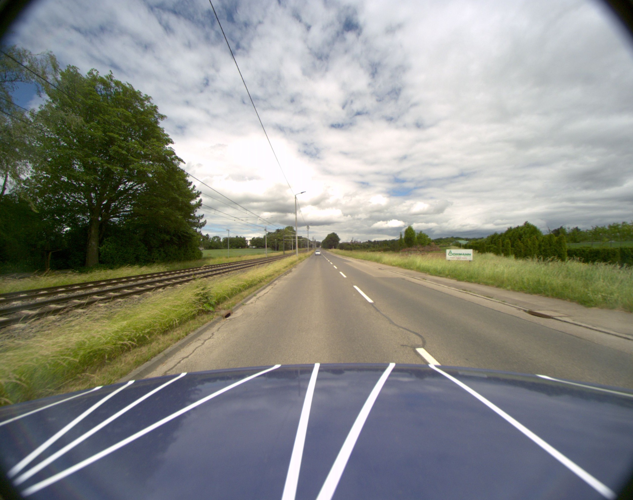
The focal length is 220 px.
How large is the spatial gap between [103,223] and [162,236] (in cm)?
587

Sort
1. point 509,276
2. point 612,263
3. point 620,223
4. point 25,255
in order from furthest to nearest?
point 620,223 → point 25,255 → point 612,263 → point 509,276

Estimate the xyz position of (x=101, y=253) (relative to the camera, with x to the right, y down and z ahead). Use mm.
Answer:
(-20529, 116, 21130)

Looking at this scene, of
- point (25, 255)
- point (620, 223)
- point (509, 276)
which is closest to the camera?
point (509, 276)

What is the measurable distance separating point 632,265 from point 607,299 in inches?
402

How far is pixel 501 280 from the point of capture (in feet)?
29.2

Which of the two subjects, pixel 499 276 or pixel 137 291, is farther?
pixel 137 291

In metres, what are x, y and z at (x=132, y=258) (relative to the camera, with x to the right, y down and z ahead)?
(-20.07, 0.64, 24.11)

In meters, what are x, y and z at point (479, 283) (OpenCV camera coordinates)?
(6.93, 1.32, 9.54)

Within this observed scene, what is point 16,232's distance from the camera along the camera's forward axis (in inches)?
628

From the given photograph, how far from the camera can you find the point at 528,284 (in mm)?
7703

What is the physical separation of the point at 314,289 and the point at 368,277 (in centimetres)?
488

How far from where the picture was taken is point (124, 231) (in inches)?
902

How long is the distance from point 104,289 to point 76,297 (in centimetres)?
215

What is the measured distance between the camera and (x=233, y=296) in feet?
23.8

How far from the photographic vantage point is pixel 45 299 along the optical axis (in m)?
8.52

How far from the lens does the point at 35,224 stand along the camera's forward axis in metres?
16.5

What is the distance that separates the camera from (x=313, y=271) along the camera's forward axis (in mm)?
17306

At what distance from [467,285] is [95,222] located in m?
29.5

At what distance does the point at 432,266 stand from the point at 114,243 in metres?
28.7

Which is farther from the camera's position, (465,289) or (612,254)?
(612,254)

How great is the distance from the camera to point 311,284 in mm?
10650

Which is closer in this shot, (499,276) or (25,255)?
(499,276)
